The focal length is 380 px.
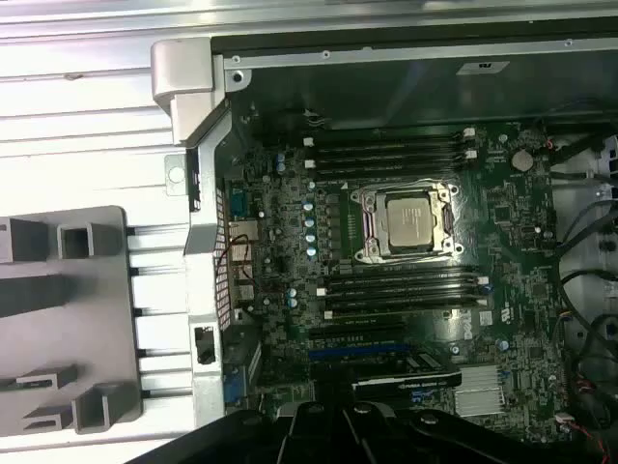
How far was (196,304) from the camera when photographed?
204 millimetres

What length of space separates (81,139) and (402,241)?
0.33 m

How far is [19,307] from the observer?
1.008 feet

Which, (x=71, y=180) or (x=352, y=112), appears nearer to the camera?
(x=352, y=112)

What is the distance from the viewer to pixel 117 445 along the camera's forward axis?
36.5cm

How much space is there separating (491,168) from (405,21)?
17.0 cm

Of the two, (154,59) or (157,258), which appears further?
(157,258)

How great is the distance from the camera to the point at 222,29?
38.2cm

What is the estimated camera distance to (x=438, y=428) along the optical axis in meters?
0.11

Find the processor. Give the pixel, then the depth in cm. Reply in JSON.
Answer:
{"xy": [408, 221], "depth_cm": 35.2}

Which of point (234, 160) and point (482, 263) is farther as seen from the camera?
point (482, 263)

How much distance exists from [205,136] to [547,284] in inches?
13.18

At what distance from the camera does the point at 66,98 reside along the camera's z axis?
37.7cm

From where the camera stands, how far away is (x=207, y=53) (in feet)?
0.68

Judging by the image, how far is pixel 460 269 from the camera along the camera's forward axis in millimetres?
357

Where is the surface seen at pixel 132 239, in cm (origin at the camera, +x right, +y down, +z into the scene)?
(-17.1, 0.2, 37.3)

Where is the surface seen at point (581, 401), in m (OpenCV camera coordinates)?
(0.258, 0.154, 0.355)

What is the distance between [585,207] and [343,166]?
0.24 m
